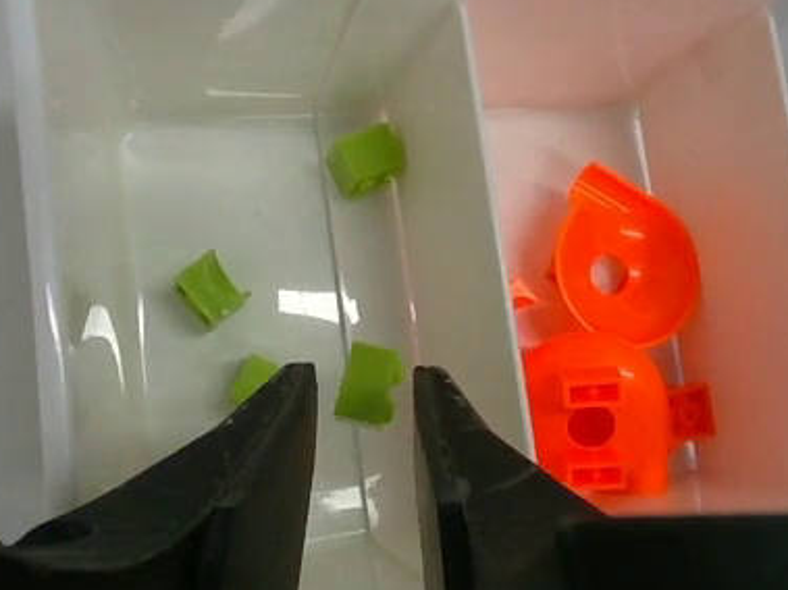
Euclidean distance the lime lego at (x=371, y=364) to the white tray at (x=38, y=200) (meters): 0.12
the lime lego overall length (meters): 0.02
